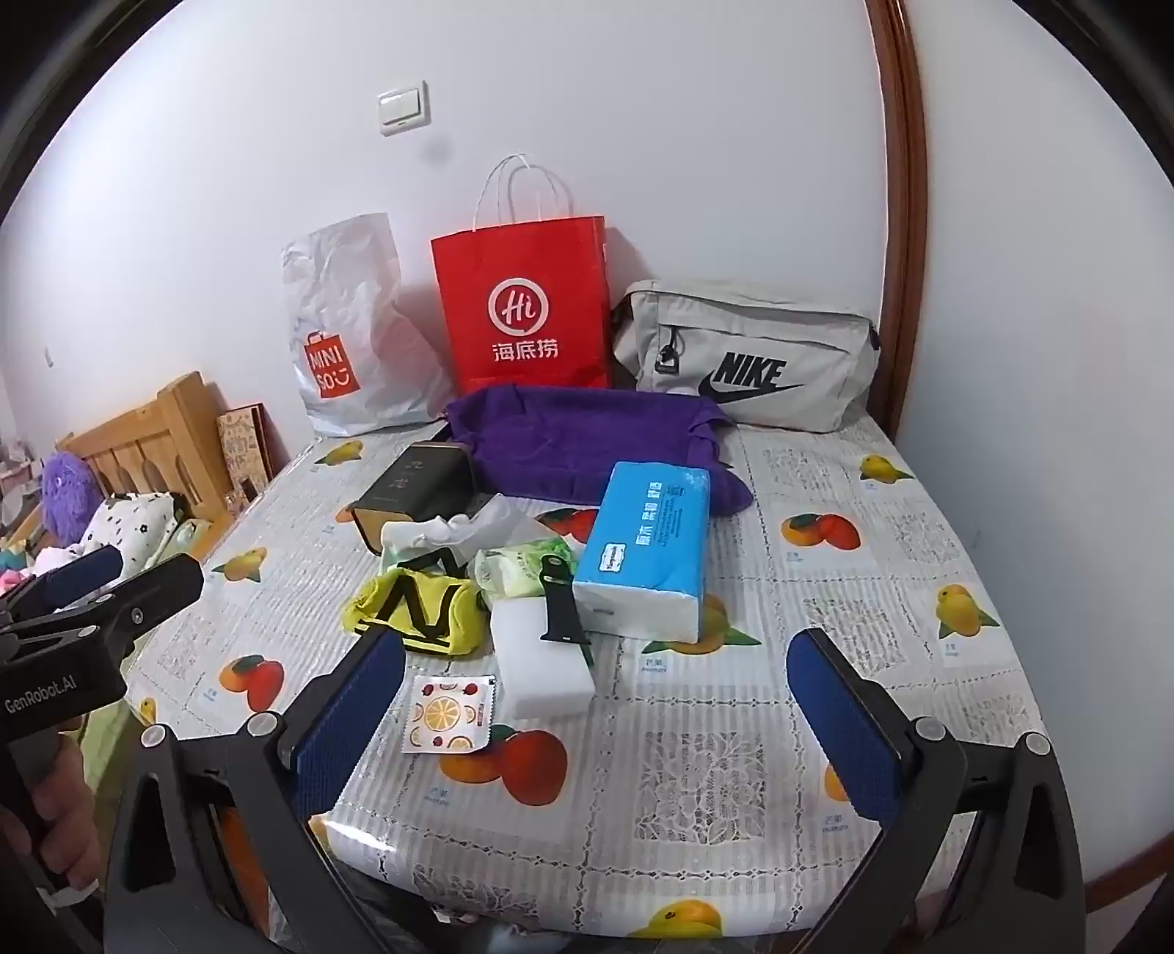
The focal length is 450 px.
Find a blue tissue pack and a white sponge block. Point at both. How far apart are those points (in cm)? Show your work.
Blue tissue pack: at (642, 564), depth ≈ 31.0 cm
White sponge block: at (544, 677), depth ≈ 26.2 cm
Gap across the image ≈ 9.1 cm
Depth gap = 31.0 - 26.2 = 4.8 cm
Total distance = sqrt(gap across the image^2 + depth gap^2) = sqrt(9.1^2 + 4.8^2) = 10.3 cm
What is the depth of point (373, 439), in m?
0.628
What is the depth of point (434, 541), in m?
0.352
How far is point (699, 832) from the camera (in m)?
0.204
